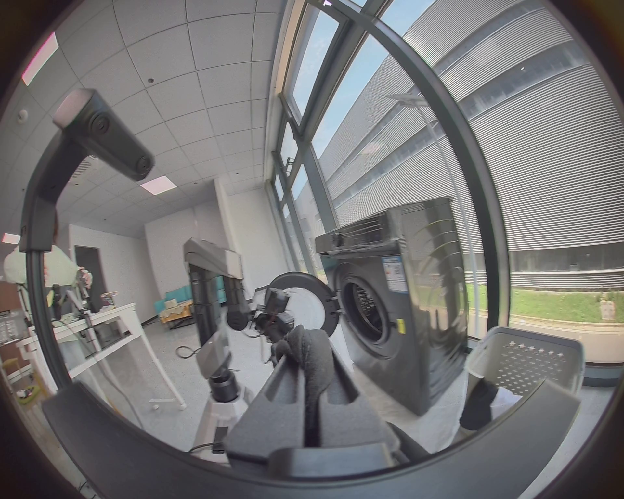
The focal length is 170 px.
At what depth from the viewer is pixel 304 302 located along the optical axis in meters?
0.903

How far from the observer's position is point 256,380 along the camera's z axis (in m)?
1.062

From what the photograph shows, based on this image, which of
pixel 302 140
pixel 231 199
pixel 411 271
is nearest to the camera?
pixel 411 271

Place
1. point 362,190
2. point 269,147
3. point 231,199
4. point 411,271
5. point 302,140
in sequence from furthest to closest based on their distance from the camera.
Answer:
point 231,199 → point 269,147 → point 302,140 → point 362,190 → point 411,271

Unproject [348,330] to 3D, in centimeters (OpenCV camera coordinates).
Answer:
(20.7, 45.3, 86.8)

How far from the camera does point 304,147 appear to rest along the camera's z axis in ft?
6.461

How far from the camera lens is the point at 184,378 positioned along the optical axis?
1085mm

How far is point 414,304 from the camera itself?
416mm

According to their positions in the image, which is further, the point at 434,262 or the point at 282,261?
the point at 282,261

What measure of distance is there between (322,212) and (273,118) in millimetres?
2045

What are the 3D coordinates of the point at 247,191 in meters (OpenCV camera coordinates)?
(-1.993, -1.810, 4.981)

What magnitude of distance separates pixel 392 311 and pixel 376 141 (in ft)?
3.618

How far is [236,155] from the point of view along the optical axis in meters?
3.209

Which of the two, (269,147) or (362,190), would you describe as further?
(269,147)

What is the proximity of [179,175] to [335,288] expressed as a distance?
161.24 inches

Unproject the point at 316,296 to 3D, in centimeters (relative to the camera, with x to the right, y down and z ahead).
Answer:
(3.0, 25.5, 89.3)

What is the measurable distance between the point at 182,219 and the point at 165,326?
10.343ft

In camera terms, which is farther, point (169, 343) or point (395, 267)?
point (169, 343)

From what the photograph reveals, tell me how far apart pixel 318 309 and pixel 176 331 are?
3444 mm

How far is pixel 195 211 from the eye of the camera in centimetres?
457.6

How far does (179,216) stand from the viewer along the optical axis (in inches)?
173.13

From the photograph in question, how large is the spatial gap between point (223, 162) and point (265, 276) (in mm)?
3186

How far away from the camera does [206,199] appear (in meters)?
4.633
